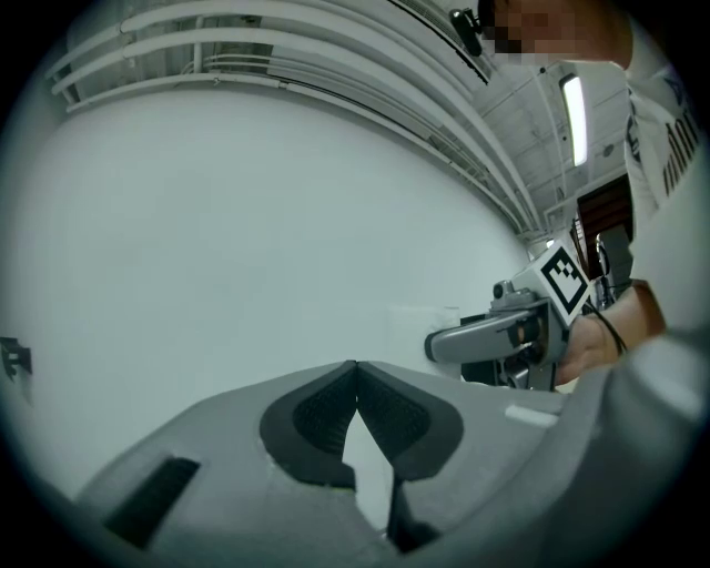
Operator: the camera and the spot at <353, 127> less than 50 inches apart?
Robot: Yes
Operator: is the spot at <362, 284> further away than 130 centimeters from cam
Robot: No
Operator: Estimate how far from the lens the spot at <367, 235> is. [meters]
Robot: 0.623 meters
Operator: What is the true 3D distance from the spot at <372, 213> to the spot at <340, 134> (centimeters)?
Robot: 53.1 centimeters
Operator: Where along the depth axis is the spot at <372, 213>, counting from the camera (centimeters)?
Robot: 66.4 centimeters
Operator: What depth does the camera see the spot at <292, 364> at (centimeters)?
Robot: 39.4 centimeters
